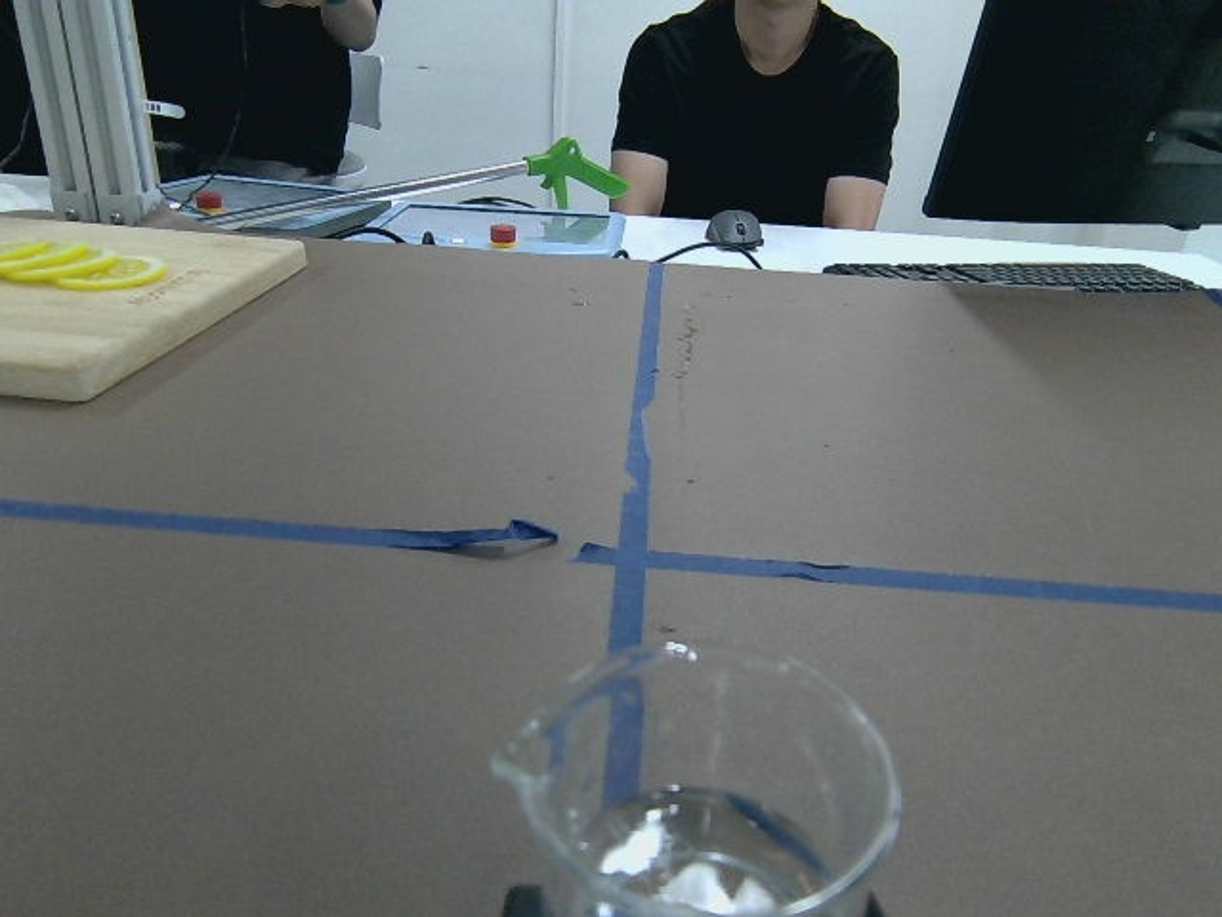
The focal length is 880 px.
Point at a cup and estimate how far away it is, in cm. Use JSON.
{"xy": [694, 782], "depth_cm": 20.2}
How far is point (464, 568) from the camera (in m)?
0.286
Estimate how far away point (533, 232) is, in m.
1.039
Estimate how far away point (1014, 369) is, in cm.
49.2
